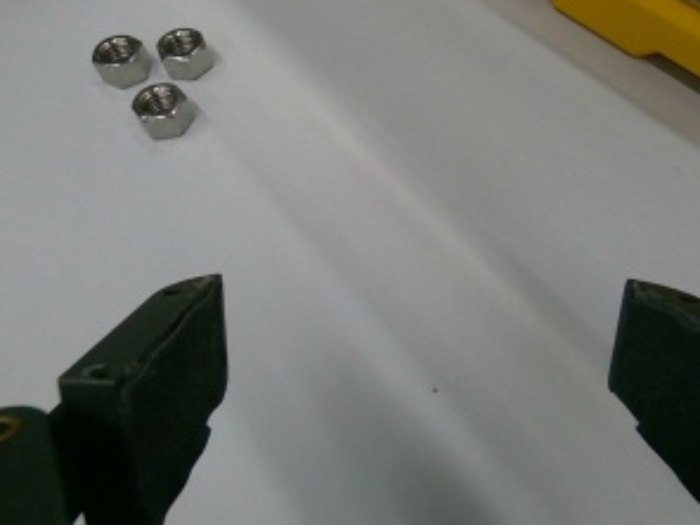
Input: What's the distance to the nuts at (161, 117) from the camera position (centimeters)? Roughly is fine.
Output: 21 centimeters
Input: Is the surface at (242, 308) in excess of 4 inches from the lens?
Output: yes
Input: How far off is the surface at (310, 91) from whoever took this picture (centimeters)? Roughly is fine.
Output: 23 centimeters
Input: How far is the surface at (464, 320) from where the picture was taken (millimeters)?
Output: 171 millimeters
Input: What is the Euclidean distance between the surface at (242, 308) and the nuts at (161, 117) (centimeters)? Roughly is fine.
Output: 9 centimeters
